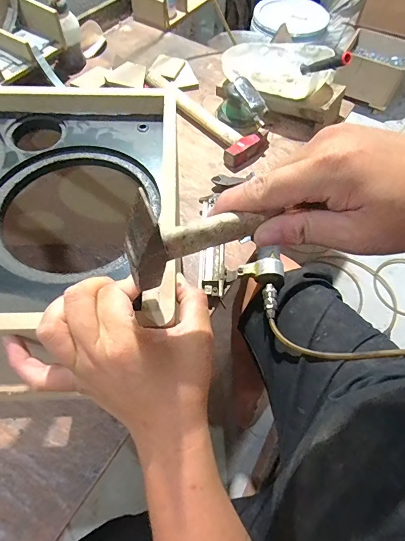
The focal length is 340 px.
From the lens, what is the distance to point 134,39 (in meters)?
0.933

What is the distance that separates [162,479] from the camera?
24.1 cm

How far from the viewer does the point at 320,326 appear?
0.530 metres

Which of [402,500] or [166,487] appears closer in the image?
[166,487]

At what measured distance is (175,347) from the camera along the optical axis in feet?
0.800

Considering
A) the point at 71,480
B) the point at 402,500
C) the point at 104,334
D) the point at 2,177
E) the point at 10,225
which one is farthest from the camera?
the point at 10,225

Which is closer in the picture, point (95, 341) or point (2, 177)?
point (95, 341)

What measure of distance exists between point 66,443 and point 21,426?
0.069 meters

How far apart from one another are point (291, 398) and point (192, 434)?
0.310m

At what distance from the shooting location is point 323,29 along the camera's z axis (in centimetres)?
130.3

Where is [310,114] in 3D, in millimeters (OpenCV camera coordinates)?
(239, -346, 753)

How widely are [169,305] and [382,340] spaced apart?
1.340ft

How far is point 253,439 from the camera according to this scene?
35.99 inches

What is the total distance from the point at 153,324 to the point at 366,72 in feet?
5.428

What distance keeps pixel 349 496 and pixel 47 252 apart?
1.834 ft

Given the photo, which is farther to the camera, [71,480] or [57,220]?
[57,220]

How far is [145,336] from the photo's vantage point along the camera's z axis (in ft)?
0.763

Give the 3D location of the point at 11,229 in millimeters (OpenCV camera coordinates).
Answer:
(-318, -69, 567)

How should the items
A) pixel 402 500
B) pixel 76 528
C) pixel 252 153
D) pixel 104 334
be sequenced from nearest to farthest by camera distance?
pixel 104 334, pixel 402 500, pixel 252 153, pixel 76 528

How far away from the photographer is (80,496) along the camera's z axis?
1.444ft

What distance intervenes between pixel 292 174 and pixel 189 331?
0.132m

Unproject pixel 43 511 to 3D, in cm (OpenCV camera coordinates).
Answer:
(-20.1, 30.5, 43.0)

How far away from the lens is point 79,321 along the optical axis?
228 mm
